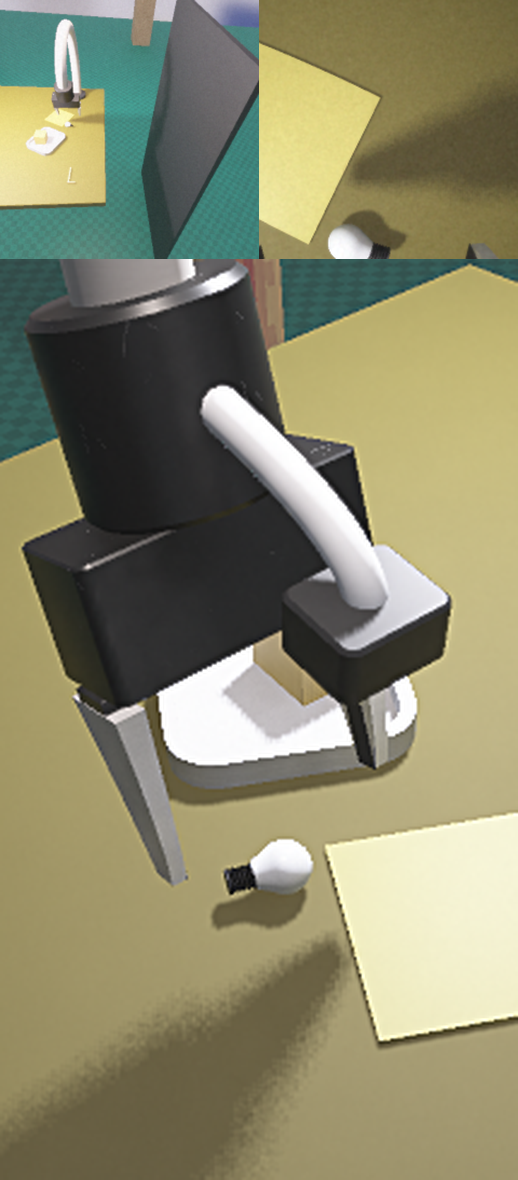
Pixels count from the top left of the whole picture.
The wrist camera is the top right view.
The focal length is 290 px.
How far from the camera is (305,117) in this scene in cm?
17.3

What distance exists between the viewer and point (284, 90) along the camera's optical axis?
0.17m

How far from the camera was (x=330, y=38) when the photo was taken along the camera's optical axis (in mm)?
177

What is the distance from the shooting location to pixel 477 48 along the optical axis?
186mm

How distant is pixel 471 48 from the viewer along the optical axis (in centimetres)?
18.5

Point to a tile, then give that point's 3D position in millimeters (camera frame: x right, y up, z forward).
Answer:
[276, 136], at (-69, -4, 171)

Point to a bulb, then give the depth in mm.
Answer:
(355, 246), 155 mm

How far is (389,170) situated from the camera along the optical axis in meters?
0.18

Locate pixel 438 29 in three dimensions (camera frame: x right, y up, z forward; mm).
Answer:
(33, 66, 183)

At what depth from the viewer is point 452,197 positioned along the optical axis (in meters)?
0.18

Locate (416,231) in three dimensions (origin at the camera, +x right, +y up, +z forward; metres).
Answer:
(0.019, -0.066, 0.181)

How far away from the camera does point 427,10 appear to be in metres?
0.18
